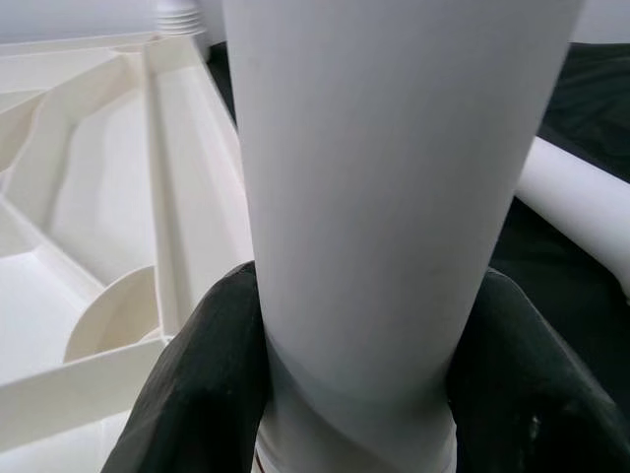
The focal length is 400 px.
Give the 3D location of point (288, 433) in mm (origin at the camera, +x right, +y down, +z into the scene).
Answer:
(-5, 36, 72)

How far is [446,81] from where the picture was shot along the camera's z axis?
0.049 meters

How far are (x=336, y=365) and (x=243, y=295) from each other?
0.066ft

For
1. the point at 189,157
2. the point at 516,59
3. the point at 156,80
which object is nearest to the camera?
the point at 516,59

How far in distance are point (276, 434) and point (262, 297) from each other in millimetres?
29

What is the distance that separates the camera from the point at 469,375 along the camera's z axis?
64 millimetres

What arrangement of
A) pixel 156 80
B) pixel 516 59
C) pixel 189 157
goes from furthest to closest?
pixel 156 80 > pixel 189 157 > pixel 516 59

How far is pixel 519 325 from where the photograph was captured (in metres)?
0.061

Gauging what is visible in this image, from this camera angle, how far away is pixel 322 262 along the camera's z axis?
0.053m

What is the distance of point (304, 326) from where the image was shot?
5.9 cm

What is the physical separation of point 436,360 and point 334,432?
21 millimetres

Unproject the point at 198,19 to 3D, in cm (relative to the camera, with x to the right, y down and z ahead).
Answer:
(-14.5, -26.6, 49.1)

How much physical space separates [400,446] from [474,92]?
59 mm

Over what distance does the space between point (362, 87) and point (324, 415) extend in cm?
5.1

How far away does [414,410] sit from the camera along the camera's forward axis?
2.60 inches

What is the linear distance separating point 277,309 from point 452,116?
0.122 feet

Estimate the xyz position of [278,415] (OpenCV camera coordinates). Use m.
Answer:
(-0.007, 0.033, 0.072)

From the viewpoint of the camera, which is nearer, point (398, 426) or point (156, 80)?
point (398, 426)

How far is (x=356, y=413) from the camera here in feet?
0.210

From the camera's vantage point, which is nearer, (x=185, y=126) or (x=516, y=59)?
(x=516, y=59)

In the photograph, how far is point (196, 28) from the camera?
1.621 ft

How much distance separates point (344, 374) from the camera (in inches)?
2.36

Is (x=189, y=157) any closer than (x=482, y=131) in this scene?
No
